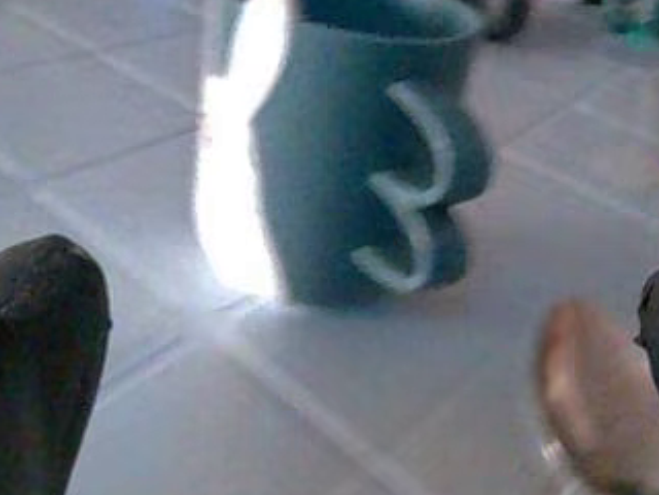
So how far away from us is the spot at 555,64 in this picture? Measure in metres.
about 0.530 m
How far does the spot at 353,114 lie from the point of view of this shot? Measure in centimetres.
about 21.3 cm
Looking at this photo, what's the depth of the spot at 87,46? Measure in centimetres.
about 42.9 cm
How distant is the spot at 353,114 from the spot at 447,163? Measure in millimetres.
about 28 mm
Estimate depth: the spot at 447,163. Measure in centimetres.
about 20.4 cm
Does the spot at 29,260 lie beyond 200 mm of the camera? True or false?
false
